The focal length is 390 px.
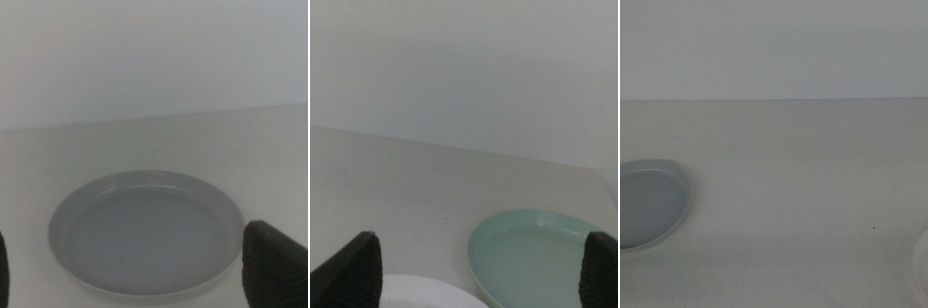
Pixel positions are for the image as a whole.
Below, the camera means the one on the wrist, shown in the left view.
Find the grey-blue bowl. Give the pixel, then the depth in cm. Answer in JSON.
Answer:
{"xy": [147, 230], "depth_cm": 38.7}

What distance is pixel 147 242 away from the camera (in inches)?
14.62

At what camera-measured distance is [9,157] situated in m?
0.544

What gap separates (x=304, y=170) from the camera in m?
0.488

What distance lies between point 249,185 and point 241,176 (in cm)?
2.1

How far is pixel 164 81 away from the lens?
0.623 metres

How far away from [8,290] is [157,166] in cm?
39.9

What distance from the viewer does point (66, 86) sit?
1.979 ft

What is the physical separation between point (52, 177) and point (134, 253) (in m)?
0.184

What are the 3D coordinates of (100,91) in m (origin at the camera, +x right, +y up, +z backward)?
(-0.086, 0.100, -0.616)

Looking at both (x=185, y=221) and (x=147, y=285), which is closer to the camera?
(x=147, y=285)

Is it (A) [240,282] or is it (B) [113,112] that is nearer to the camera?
(A) [240,282]

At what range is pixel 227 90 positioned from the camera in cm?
64.7

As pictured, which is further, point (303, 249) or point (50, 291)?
point (50, 291)

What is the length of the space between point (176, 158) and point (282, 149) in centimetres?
14.3

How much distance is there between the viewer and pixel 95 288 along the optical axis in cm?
30.7

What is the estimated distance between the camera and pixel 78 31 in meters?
0.567

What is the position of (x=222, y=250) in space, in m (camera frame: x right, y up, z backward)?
(0.062, -0.088, -0.359)
